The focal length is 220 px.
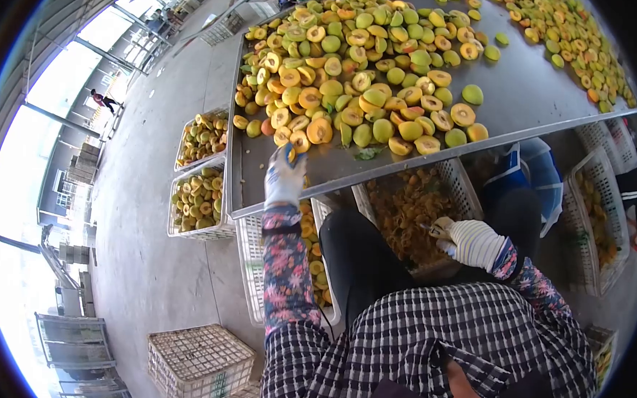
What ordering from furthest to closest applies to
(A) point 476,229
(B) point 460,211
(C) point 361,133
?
(B) point 460,211
(C) point 361,133
(A) point 476,229

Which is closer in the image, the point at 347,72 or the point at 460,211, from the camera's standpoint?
the point at 347,72

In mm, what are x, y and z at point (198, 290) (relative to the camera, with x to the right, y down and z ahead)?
(-822, 621, 1284)

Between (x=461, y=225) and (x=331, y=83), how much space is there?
19.92 inches

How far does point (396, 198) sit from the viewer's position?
0.903 metres

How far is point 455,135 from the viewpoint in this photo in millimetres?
464

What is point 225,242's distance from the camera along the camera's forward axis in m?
1.281

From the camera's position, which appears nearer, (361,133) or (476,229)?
(476,229)

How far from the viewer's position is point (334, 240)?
1.655ft

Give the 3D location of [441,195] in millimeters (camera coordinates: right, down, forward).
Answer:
(486, -16, 795)

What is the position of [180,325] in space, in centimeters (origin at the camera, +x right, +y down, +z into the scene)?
(-107.5, 97.7, 128.9)

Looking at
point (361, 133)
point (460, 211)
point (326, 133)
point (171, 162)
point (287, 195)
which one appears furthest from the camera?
point (171, 162)

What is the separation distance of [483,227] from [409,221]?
0.474 metres

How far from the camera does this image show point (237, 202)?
680 mm

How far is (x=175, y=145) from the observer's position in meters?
2.038

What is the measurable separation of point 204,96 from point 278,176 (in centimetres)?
218.5

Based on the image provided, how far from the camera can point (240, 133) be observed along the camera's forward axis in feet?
2.590

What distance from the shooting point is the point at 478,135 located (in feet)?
1.436

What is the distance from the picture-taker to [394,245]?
31.60 inches

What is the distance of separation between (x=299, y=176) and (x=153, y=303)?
213.5 centimetres

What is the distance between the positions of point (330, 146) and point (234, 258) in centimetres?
91.0

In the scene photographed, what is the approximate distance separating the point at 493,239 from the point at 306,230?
2.338ft

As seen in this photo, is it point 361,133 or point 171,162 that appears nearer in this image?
point 361,133
